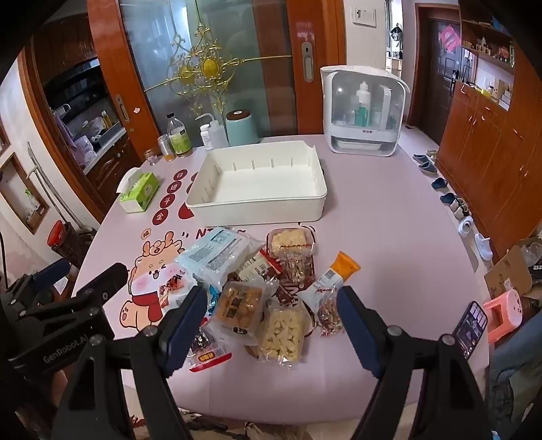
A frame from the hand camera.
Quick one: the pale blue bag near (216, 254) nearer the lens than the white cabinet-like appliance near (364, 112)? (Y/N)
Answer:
Y
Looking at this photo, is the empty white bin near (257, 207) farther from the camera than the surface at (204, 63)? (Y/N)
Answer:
N
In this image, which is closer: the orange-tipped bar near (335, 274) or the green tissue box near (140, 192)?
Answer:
The nearer one is the orange-tipped bar.
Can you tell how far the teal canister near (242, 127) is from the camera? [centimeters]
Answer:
Its depth is about 64.8 centimeters.
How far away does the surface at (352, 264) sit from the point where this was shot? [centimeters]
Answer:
Roughly 38.1 centimeters from the viewpoint.
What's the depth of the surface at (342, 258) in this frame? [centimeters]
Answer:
The camera is 39.4 centimeters from the surface at (342, 258).
